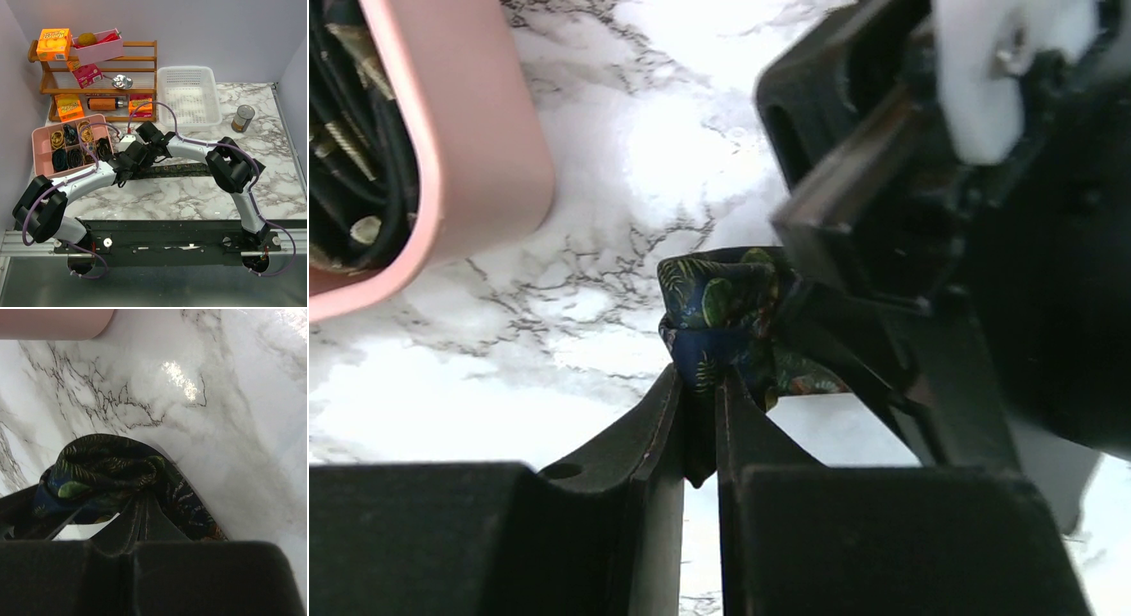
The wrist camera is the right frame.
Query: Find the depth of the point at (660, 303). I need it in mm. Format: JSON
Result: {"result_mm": 189}
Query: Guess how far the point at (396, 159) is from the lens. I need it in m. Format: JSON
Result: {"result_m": 0.113}
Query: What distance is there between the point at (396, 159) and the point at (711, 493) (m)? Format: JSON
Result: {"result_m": 0.158}
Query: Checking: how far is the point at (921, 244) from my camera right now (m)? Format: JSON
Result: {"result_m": 0.049}
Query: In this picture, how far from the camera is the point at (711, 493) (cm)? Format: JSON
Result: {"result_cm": 20.5}
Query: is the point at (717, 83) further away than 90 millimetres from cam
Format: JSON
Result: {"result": true}
